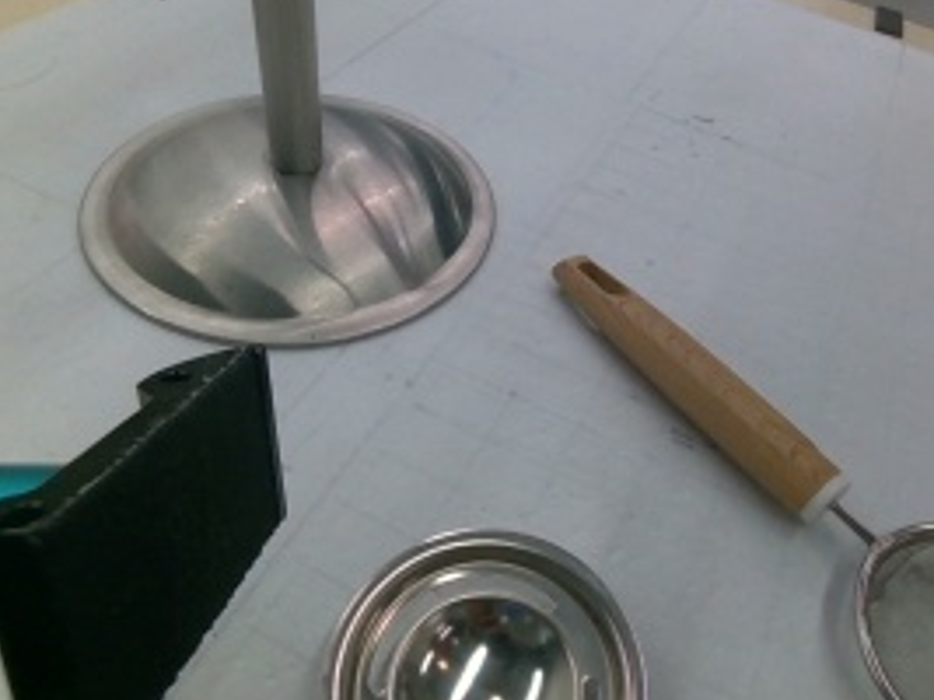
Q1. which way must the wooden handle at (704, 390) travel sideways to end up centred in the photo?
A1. Left.

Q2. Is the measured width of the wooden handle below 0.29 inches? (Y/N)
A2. N.

